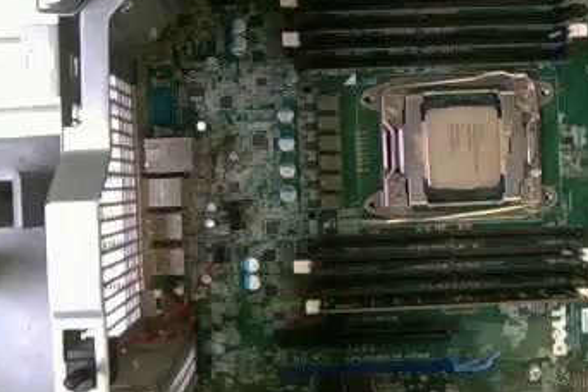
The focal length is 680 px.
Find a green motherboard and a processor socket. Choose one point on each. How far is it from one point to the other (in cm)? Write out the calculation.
Green motherboard: pixel (587, 355), depth ≈ 35.8 cm
Processor socket: pixel (459, 136), depth ≈ 35.2 cm
Difference across the image ≈ 13.5 cm
Depth difference = 35.8 − 35.2 = 0.6 cm
Total distance = √(difference across the image² + depth difference²) = √(13.5² + 0.6²) = 13.5 cm
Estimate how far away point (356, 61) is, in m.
0.358
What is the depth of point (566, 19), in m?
0.351
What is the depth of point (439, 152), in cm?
35.2
